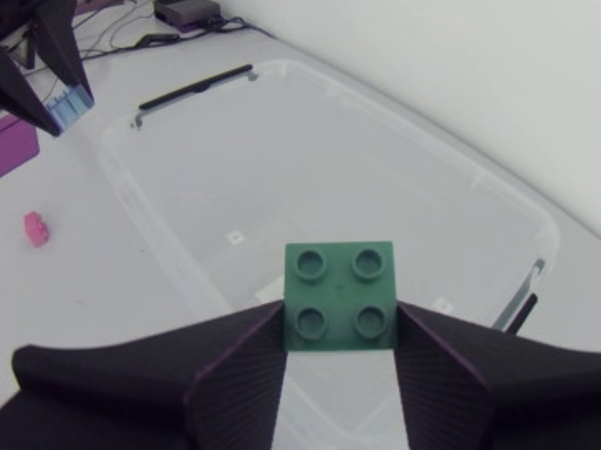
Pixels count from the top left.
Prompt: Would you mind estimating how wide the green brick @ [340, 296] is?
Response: Approximately 3.0 cm.

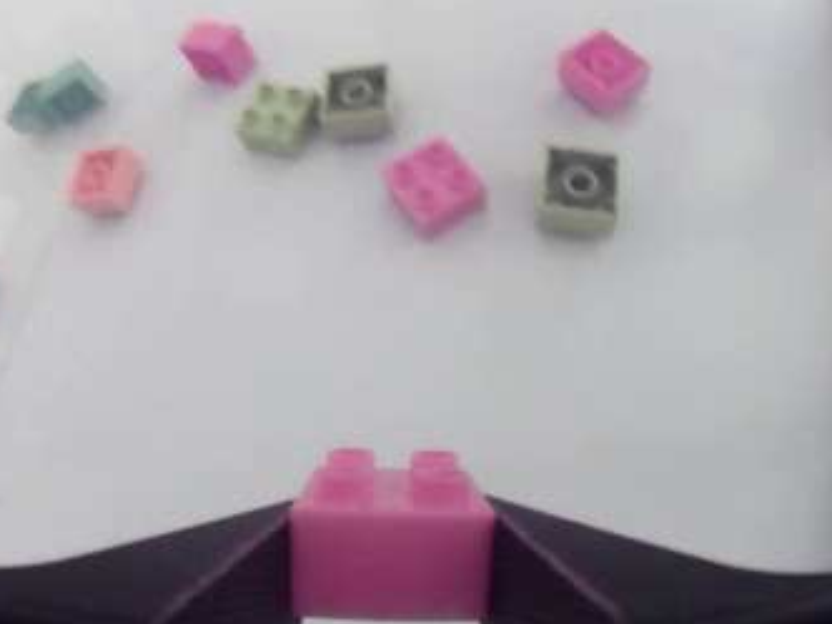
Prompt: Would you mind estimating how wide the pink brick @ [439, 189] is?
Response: Approximately 3.3 cm.

